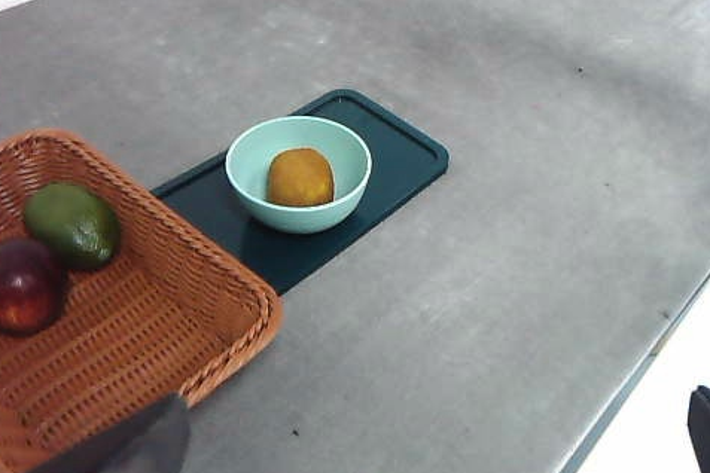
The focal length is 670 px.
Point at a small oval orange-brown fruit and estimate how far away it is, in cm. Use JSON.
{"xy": [298, 174], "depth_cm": 57.4}
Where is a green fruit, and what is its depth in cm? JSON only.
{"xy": [72, 223], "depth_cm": 50.1}
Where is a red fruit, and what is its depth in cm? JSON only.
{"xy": [17, 284], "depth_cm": 45.9}
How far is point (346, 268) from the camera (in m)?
0.578
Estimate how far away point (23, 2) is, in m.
0.786
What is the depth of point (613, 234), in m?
0.636
